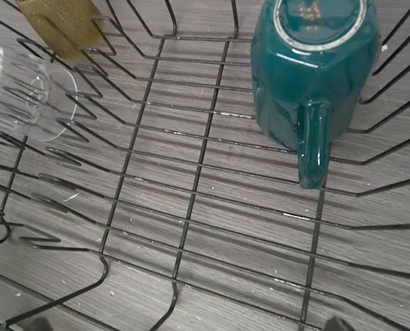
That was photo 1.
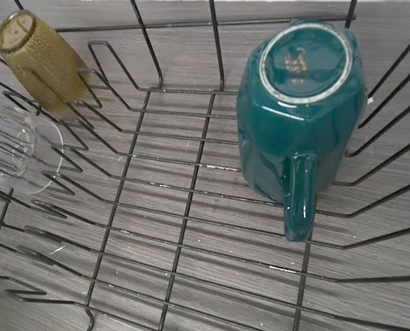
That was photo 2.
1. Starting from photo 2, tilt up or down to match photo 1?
Down.
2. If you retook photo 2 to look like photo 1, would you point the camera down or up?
Down.
